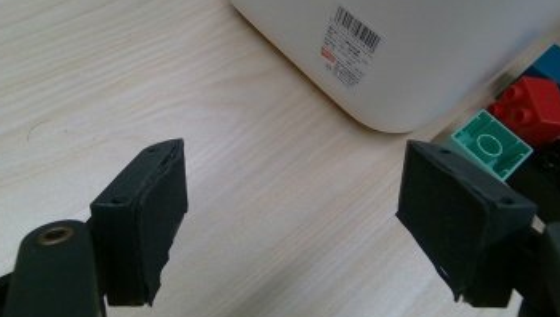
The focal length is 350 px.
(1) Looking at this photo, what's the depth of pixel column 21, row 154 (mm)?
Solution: Around 162mm.
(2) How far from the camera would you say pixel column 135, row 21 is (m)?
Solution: 0.216m.
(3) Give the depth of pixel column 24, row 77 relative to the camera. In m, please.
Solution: The camera is 0.183m from pixel column 24, row 77.
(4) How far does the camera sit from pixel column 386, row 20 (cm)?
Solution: 13.7cm or so.
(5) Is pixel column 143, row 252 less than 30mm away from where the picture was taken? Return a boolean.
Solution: False
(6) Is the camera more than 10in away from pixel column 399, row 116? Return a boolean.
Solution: False
